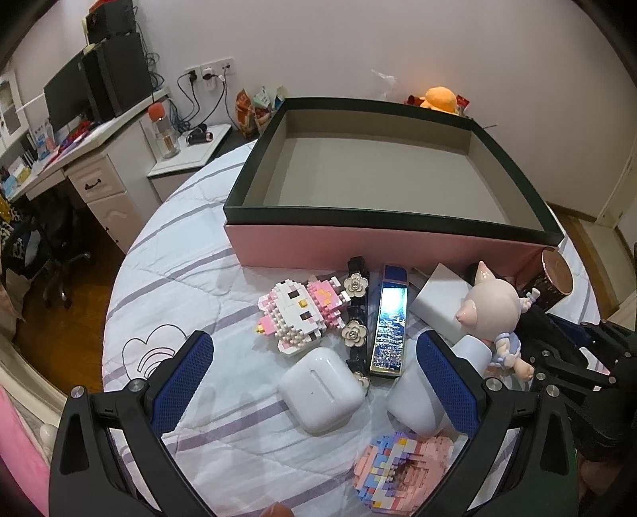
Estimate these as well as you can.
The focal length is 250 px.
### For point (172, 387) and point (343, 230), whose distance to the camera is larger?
point (343, 230)

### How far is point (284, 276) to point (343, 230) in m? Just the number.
0.060

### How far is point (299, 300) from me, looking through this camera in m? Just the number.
0.147

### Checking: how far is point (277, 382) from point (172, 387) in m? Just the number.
0.081

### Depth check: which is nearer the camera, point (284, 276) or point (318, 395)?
point (318, 395)

